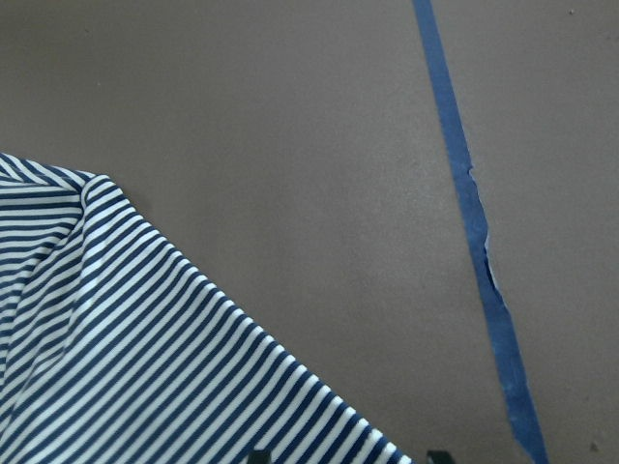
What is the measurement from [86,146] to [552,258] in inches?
9.75

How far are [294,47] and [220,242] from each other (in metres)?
0.127

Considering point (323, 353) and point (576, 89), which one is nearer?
point (323, 353)

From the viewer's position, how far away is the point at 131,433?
17.9cm

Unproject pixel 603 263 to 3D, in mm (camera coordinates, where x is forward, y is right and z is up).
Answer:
(184, 121, -14)

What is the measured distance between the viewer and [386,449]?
0.162 metres

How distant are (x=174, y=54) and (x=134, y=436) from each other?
8.49 inches

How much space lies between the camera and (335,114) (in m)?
0.238

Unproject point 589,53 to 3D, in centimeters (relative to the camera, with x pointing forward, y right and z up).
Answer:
(23.0, 14.4, 9.2)

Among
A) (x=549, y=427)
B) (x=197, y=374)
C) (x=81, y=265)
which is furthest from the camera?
(x=81, y=265)

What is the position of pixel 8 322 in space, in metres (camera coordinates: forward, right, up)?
(0.210, -0.142, -0.043)

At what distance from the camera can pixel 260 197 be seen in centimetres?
22.4

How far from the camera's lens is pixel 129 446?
17.7 cm

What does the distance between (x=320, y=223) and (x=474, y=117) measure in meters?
0.095

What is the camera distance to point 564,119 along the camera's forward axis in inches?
8.50

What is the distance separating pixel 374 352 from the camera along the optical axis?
183mm

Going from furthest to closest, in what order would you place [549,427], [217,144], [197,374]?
1. [217,144]
2. [197,374]
3. [549,427]

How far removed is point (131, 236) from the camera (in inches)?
8.60

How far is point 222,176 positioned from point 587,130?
7.06 inches

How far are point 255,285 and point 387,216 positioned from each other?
2.71 inches

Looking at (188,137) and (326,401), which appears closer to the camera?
(326,401)

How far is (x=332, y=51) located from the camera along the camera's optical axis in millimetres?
258
